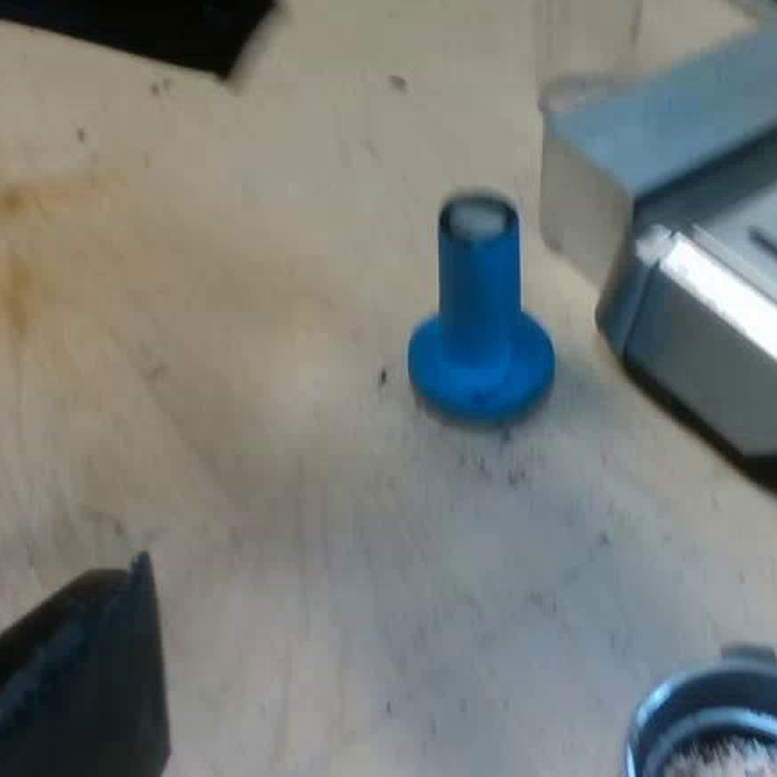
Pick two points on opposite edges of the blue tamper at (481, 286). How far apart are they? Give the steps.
Real size ≈ 7.4 cm
Edge pixels: (481, 194), (481, 419)
Size in pixels = 419 − 194 = 225 px
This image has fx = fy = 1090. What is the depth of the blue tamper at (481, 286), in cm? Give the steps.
Distance from the camera = focal length × real size / size in pixels = 1090 × 7.4 / 225 = 35.8 cm
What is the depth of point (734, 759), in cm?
27.1
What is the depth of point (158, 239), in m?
0.436
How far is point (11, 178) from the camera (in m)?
0.463
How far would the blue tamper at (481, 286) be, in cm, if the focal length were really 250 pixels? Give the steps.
Distance from the camera = focal length × real size / size in pixels = 250 × 7.4 / 225 = 8.2 cm
